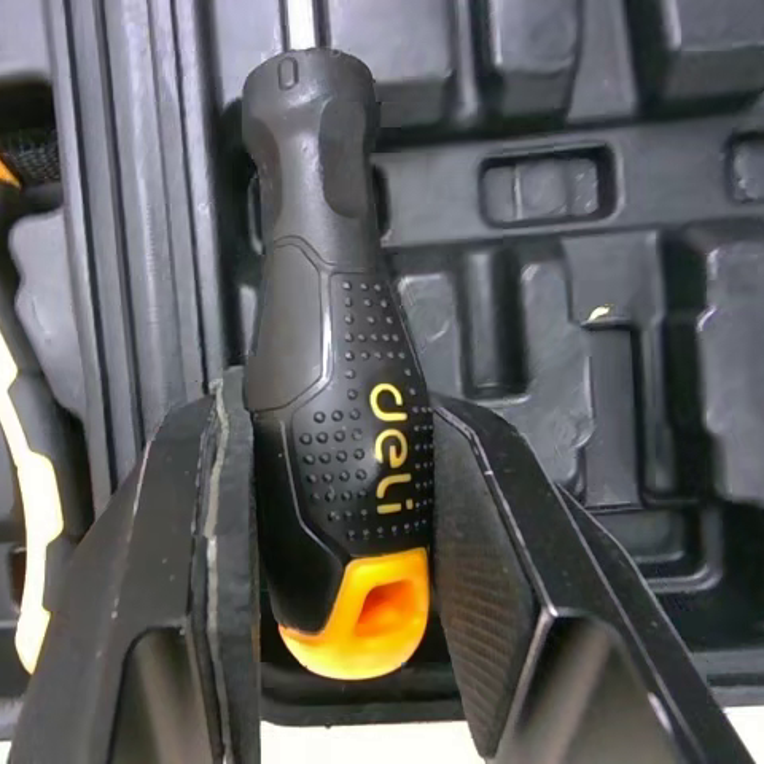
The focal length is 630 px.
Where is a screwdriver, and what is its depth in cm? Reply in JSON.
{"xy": [336, 389], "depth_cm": 8.1}
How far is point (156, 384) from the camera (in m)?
0.10
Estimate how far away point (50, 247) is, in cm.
10.8
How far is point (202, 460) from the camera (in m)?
0.07
